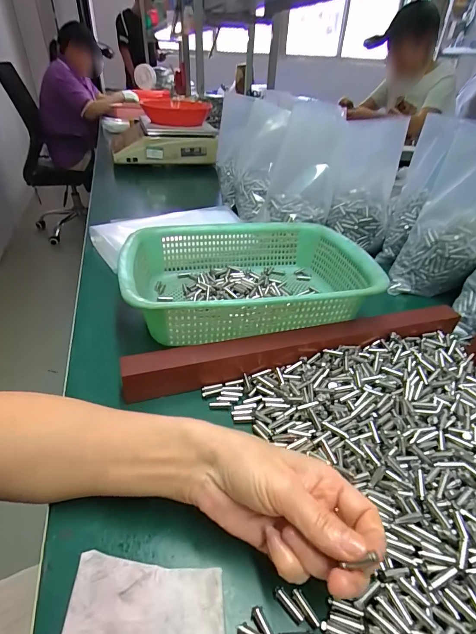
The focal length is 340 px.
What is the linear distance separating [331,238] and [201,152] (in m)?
0.677

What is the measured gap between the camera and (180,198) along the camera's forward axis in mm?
1055

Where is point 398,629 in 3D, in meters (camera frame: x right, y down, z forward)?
(0.091, 0.177, 0.193)

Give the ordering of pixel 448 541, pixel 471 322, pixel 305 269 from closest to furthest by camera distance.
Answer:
pixel 448 541, pixel 471 322, pixel 305 269

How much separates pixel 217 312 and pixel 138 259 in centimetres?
16.4

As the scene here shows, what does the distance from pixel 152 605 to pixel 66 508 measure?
0.090m

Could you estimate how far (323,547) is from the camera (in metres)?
0.178

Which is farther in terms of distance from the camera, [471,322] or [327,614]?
[471,322]

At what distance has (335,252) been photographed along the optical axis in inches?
19.09

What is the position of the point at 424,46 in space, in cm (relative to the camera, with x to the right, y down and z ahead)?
(69.5, -101.1, 127.4)

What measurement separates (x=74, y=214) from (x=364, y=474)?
2.589 meters

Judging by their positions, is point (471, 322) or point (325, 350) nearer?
point (325, 350)

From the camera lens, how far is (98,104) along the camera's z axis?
1.709 meters

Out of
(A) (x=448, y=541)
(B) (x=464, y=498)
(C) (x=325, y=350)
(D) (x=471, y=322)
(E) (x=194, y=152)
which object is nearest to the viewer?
(A) (x=448, y=541)

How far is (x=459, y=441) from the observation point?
29.0 centimetres

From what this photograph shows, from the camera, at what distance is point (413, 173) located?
55.9 centimetres

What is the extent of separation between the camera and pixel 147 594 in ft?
0.674

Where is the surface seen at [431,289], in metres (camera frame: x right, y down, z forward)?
(0.292, -0.041, 0.514)

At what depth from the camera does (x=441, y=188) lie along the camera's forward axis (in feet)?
1.618

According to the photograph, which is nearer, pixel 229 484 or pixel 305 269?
pixel 229 484

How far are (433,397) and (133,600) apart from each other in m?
0.290

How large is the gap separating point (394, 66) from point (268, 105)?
41.05 inches

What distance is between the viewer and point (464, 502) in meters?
0.250
